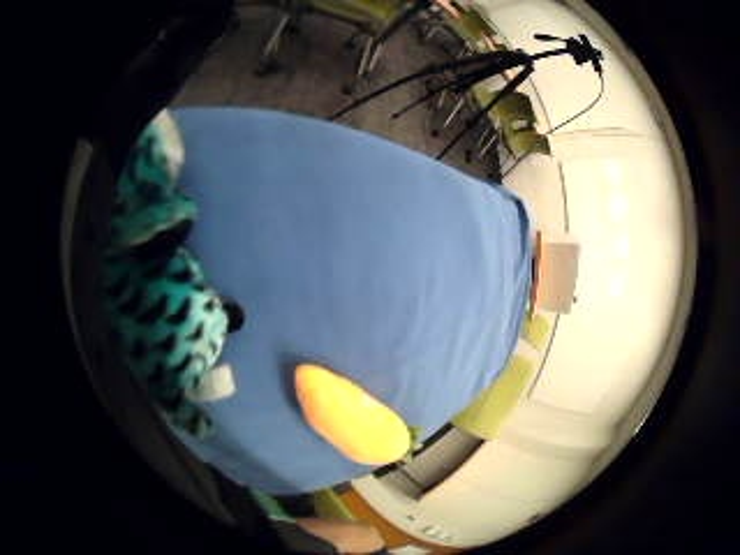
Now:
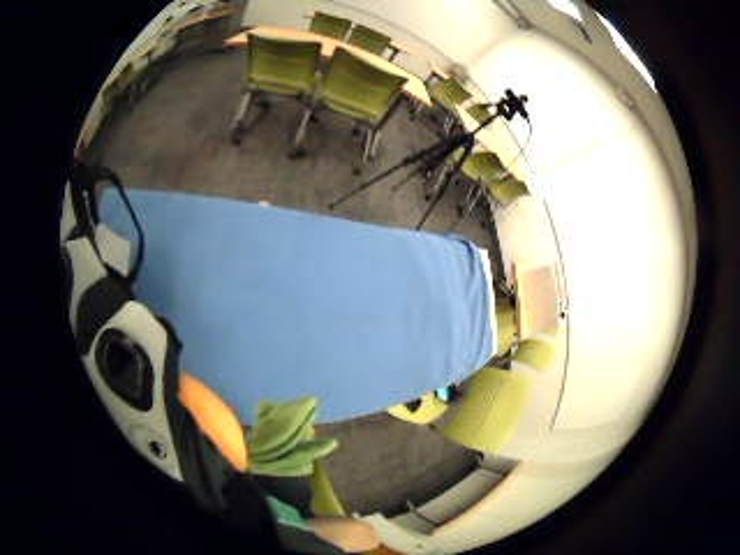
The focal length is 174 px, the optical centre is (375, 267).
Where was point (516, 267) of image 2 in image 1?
[541, 237]
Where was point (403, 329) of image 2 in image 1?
[441, 368]
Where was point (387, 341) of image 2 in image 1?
[413, 397]
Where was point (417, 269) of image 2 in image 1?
[475, 247]
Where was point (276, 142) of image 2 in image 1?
[240, 58]
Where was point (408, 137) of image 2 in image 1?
[414, 62]
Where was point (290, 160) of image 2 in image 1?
[256, 77]
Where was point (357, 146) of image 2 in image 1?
[349, 62]
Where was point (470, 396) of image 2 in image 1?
hidden
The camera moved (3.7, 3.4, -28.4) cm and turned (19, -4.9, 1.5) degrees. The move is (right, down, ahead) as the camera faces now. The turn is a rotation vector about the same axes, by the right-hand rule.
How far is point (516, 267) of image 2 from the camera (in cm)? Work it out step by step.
Match in image 1: (541, 237)
Lens distortion: too large to triangulate
Depth by eye: about 90.0 cm
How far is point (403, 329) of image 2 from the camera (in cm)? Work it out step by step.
Match in image 1: (441, 368)
Lens distortion: too large to triangulate
Depth by eye: about 42.5 cm
